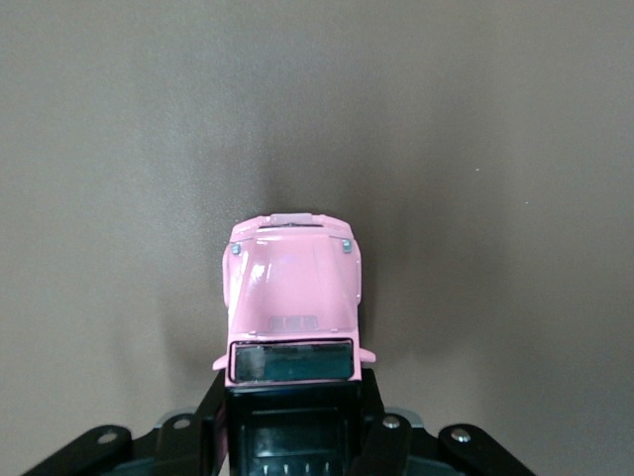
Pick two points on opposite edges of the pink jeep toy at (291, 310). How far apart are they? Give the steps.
True size ≈ 6.1 cm
Endpoints: (287, 215), (295, 382)
Size in the image = sqrt((295 - 287)^2 + (382 - 215)^2) = 167 px
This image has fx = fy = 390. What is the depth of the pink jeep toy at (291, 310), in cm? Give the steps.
Distance = focal length * true size / size in the image = 390 * 6.1 / 167 = 14.2 cm
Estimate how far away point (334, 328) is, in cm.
13.4
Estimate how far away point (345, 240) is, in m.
0.140
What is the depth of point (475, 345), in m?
0.174
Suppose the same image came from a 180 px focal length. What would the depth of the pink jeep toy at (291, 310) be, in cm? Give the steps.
Distance = focal length * true size / size in the image = 180 * 6.1 / 167 = 6.6 cm
